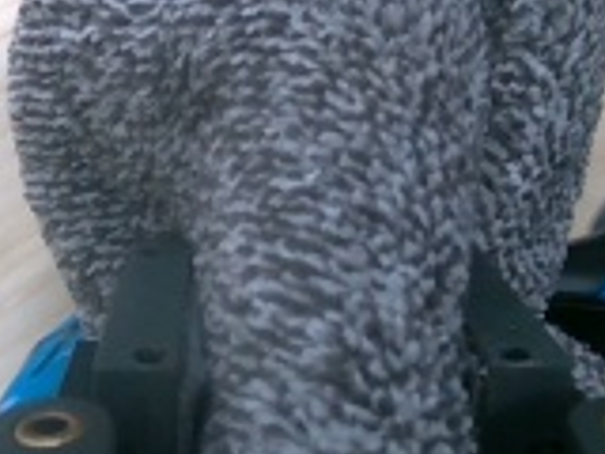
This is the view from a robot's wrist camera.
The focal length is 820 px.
(1) how far away is the surface at <247, 342> from the camera in this shot
Solution: It's about 2.9 inches away.
(2) the camera and the grey cloth near <327, 172> less than 1 inch apart?
Solution: no
(3) In the actual world, the surface at <190, 198> is how far from the grey cloth near <327, 172>?
Solution: Somewhere around 0.7 inches.
(4) depth from camera for the surface at <523, 406>
Solution: 2.8 inches from the camera.
